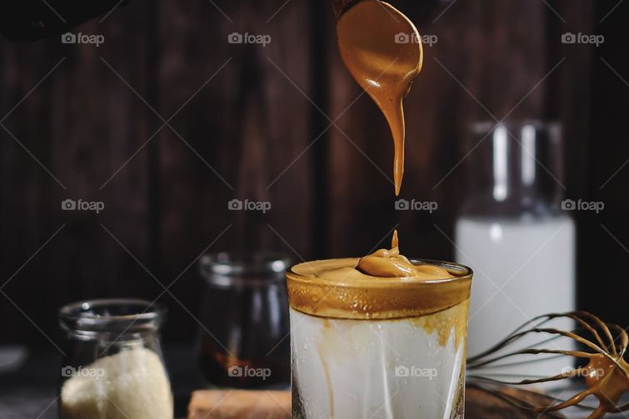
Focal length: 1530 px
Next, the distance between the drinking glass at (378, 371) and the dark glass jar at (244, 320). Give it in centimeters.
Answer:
Looks like 21.0 centimeters.
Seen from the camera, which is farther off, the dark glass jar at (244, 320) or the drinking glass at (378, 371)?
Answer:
My answer is the dark glass jar.
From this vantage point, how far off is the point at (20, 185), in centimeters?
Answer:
Approximately 104.2 centimeters.
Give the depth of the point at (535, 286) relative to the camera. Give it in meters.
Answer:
About 0.919 meters.
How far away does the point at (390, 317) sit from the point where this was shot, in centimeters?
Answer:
Approximately 69.1 centimeters.
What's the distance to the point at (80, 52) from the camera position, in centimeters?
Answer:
It's roughly 104.0 centimeters from the lens.
